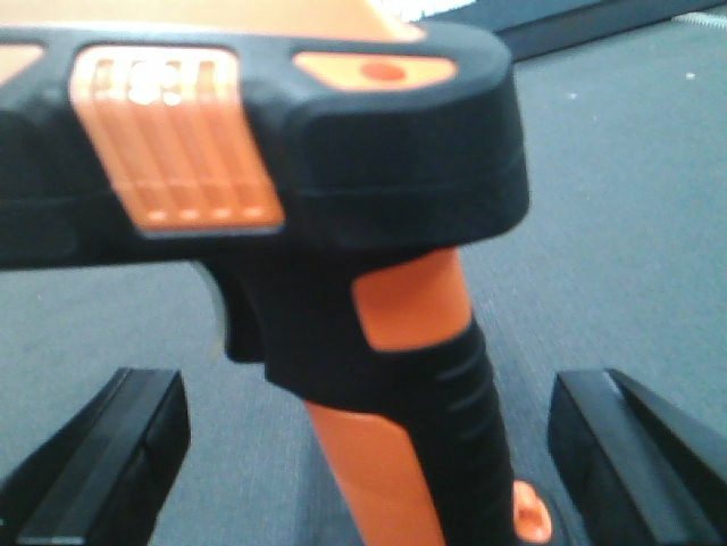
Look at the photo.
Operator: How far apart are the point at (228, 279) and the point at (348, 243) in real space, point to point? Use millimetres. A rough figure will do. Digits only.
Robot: 33
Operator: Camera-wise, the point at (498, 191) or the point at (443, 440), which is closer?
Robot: point at (498, 191)
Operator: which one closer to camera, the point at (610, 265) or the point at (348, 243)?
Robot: point at (348, 243)
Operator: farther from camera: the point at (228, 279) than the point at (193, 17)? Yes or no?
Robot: yes
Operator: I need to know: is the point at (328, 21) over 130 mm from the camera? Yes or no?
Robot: no
